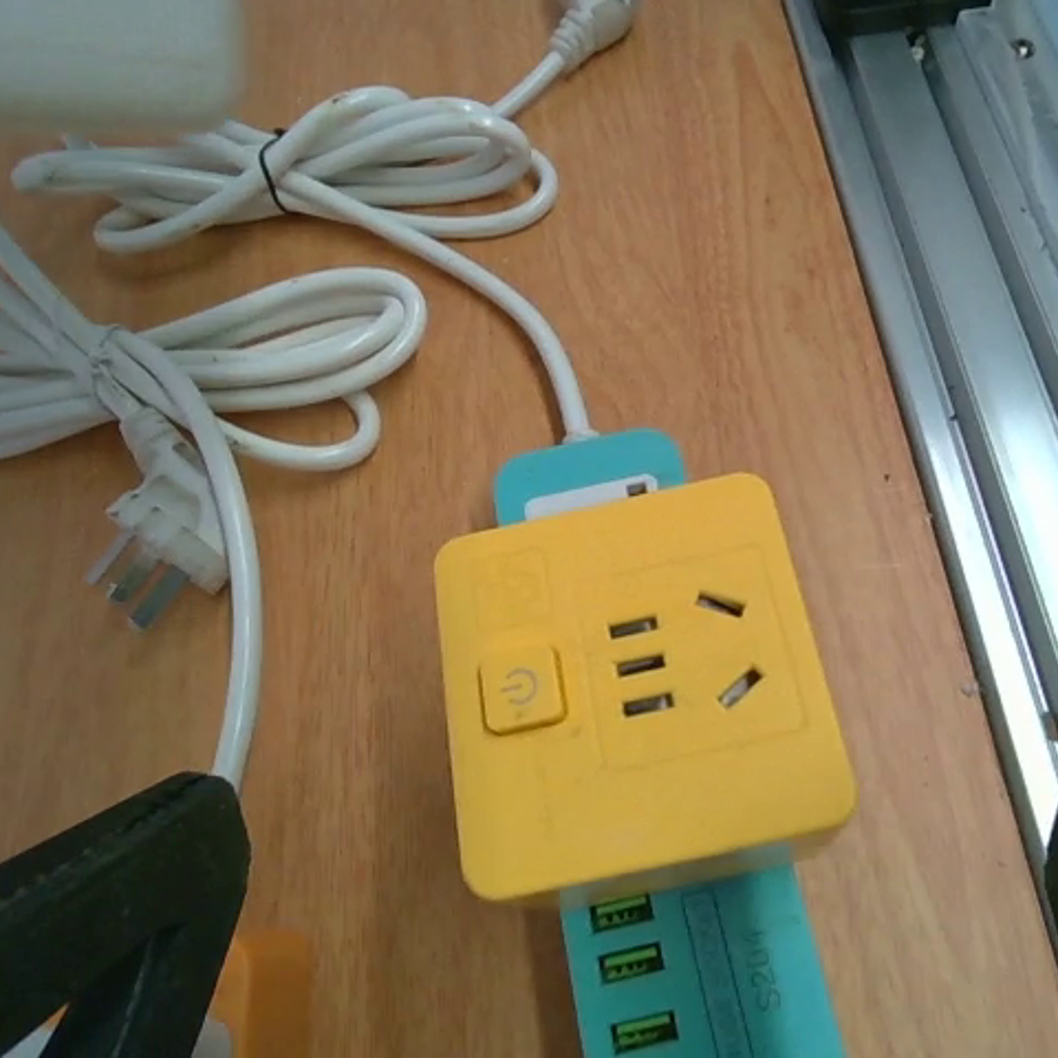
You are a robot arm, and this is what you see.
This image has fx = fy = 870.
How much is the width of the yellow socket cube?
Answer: roughly 5.8 centimetres
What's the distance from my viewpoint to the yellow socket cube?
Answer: Roughly 13.3 centimetres from the viewpoint.
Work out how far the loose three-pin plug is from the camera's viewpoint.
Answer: 21.9 centimetres from the camera.
